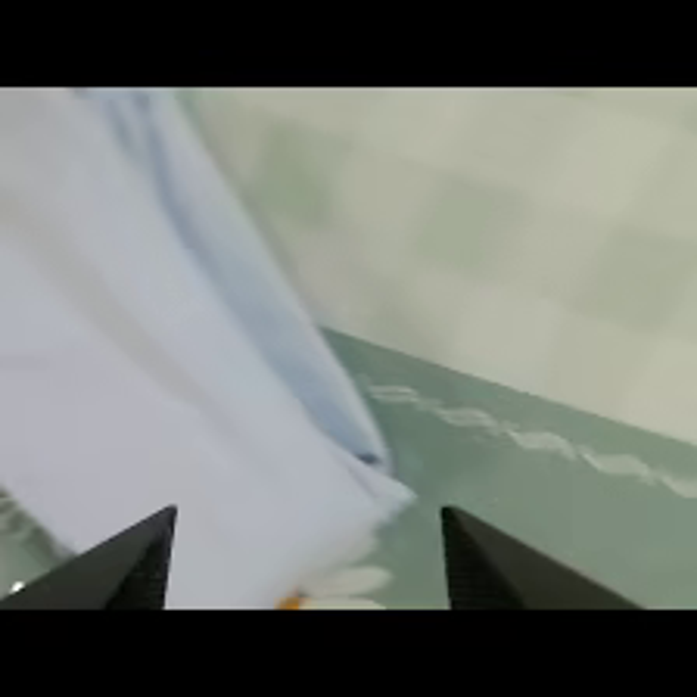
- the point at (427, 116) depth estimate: 30.8 cm.
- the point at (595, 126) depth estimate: 29.4 cm.
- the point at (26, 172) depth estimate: 35.2 cm.
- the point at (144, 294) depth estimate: 35.1 cm.
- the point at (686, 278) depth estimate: 29.7 cm.
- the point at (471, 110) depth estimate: 30.4 cm.
